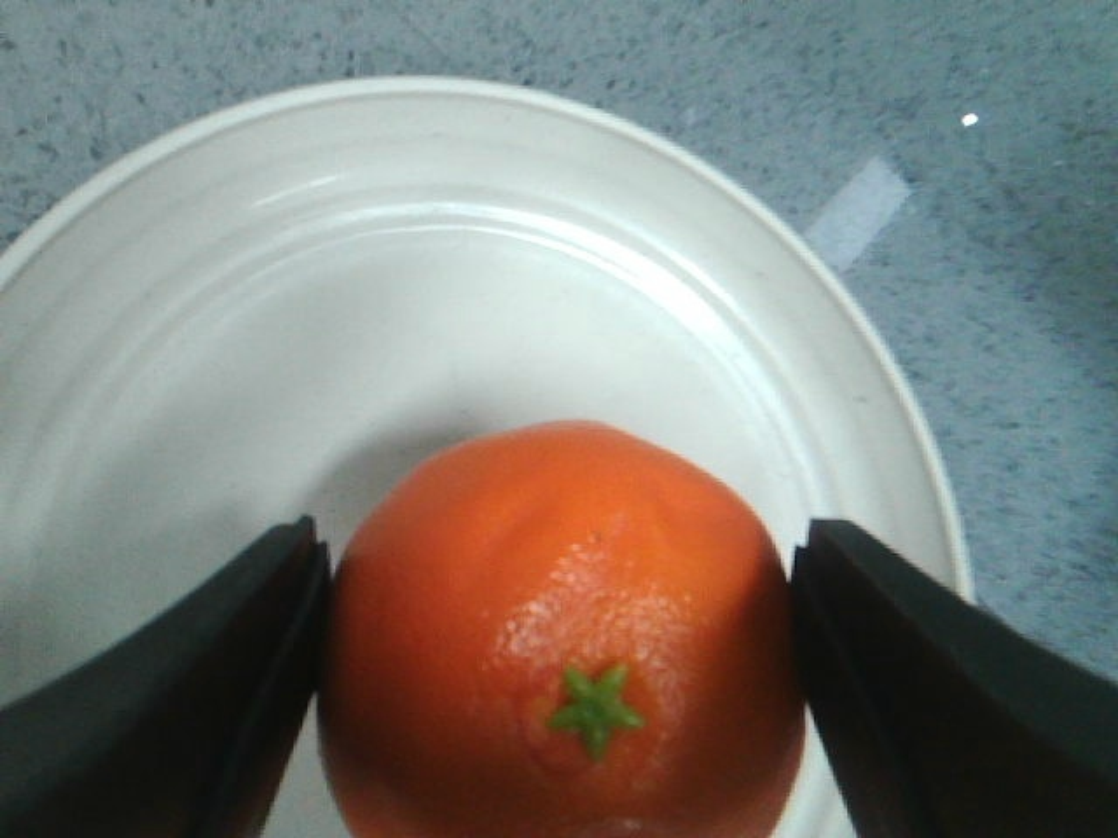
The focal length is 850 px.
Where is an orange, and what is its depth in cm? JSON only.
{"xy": [561, 645], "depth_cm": 9.4}
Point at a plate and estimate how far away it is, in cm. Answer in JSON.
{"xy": [336, 280], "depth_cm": 17.7}
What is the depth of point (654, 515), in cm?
10.4
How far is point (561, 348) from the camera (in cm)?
19.2
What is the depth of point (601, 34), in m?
0.222
